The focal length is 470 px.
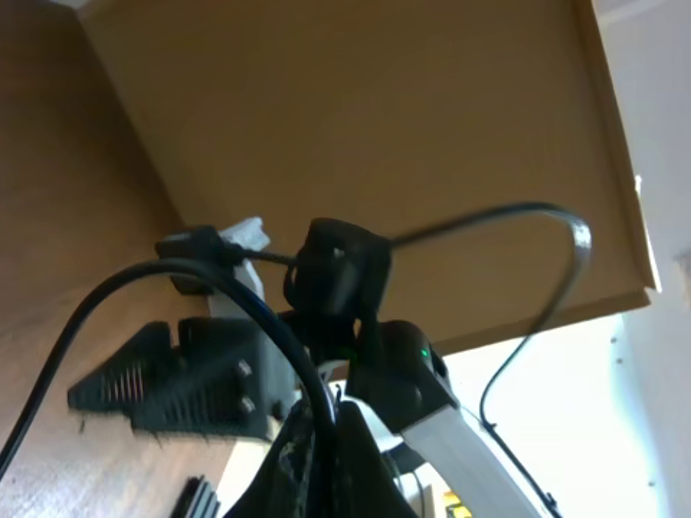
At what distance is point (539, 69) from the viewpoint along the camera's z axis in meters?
0.773

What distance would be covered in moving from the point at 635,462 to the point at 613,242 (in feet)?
8.883

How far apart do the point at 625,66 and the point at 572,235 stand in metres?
1.832

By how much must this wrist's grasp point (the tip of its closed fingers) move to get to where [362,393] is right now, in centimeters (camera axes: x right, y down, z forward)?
(1.5, 6.7, 25.7)

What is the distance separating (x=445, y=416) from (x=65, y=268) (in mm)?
503

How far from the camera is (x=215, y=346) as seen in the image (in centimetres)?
26.1

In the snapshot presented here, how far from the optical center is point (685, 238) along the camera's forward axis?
2.425 metres

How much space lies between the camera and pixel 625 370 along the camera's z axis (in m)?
2.702

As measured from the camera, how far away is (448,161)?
835 millimetres

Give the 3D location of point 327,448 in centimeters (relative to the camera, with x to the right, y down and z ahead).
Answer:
(-0.3, 2.9, 7.2)

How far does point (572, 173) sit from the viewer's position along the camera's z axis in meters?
0.814

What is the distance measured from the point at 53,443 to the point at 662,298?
2887mm

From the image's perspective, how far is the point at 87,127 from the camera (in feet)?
2.383

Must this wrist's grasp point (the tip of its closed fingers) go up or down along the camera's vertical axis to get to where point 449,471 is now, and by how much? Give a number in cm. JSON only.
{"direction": "down", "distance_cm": 13.8}

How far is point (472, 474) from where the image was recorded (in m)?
0.379

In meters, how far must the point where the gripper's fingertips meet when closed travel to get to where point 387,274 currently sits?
0.263

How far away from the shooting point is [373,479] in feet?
0.207

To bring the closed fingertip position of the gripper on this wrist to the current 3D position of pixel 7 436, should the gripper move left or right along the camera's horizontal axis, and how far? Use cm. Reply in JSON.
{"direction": "left", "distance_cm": 32.7}

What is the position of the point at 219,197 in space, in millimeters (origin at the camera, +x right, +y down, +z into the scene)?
(-245, -119, 901)

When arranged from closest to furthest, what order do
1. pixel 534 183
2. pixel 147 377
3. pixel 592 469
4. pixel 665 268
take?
pixel 147 377, pixel 534 183, pixel 665 268, pixel 592 469

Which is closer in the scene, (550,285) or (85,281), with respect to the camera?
(85,281)

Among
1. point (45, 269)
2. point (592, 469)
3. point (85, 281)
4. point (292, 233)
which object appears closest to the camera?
point (45, 269)

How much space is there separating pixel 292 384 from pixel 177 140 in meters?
0.705

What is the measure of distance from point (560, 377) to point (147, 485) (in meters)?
2.695

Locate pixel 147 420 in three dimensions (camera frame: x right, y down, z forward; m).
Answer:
(-0.097, 0.079, 0.226)

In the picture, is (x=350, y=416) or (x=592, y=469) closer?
(x=350, y=416)

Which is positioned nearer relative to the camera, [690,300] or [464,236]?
[464,236]
